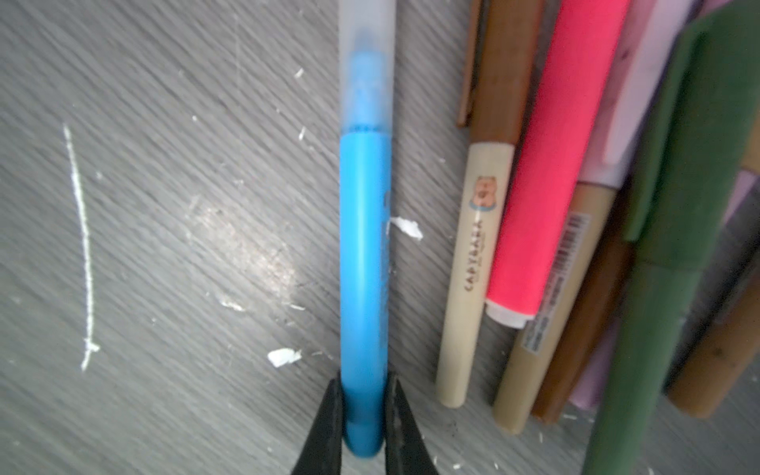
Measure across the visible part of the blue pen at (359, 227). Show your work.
Real size ≈ 1.4 cm
Endpoints: (340, 227), (388, 228)
Size in the image = √((388 - 340)² + (228 - 227)²) = 48 px
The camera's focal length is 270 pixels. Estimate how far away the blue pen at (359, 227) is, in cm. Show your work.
Distance from the camera = focal length · real size / size in the image = 270 · 1.4 / 48 = 7.9 cm
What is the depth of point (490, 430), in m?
0.100
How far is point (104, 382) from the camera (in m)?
0.098
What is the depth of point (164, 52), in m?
0.079
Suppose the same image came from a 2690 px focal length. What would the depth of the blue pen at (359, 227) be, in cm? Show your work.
Distance from the camera = focal length · real size / size in the image = 2690 · 1.4 / 48 = 78.5 cm
